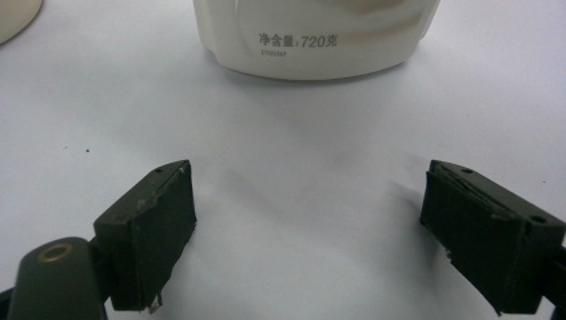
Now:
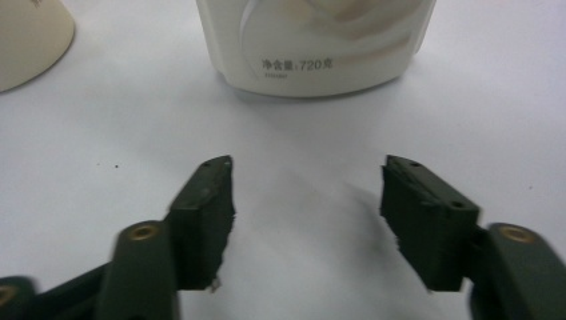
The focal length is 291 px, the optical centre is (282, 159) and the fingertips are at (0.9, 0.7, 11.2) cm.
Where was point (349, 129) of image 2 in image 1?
[352, 117]
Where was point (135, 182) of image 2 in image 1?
[108, 168]
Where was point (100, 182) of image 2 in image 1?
[67, 167]
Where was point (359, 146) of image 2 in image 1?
[364, 136]
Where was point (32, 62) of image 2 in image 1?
out of view
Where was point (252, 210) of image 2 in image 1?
[241, 205]
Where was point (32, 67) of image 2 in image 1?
out of view
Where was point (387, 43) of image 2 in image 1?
[397, 20]
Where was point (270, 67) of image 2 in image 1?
[267, 42]
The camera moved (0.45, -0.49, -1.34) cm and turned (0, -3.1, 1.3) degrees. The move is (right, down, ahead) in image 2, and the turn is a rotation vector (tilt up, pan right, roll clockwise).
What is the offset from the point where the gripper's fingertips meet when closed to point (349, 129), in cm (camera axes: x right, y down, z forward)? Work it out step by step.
Same point in image 1: (352, 117)
Lens distortion: small
Corrected for the turn = (352, 117) rotated by (0, 3.1, -1.3) degrees = (368, 115)
Parallax in x = 368 - 349 = 19 px
Pixels from centre = 368 - 282 = 86 px
Depth = (focal length * move right - pixels from centre * move ahead) / parallax = (291 * 0.45 - 86 * (-1.34)) / 19 = (130.95 - (-115.24)) / 19 = 246.19 / 19 = 13.0 cm
Right of the camera = (x - centre x) * depth / focal length = (349 - 282) * 13.0 / 291 = 3.0 cm
Down from the camera = (y - centre y) * depth / focal length = (129 - 159) * 13.0 / 291 = -1.3 cm
Offset = (right, down, depth) - fingertips = (3.0, -1.3, 13.0) - (0.9, 0.7, 11.2) = (2.1, -2.0, 1.8) cm
Would closing now pinch that exact spot? no
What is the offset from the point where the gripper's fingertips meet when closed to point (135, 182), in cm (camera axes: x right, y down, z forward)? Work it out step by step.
Same point in image 1: (108, 168)
Lens distortion: small, but the shift is too small to rely on once the turn is undone
Depth: about 12.8 cm
Right of the camera = (x - centre x) * depth / focal length = (135 - 282) * 12.8 / 291 = -6.5 cm
Down from the camera = (y - centre y) * depth / focal length = (182 - 159) * 12.8 / 291 = 1.0 cm
Offset = (right, down, depth) - fingertips = (-6.5, 1.0, 12.8) - (0.9, 0.7, 11.2) = (-7.4, 0.3, 1.6) cm
Would closing now pinch that exact spot? no
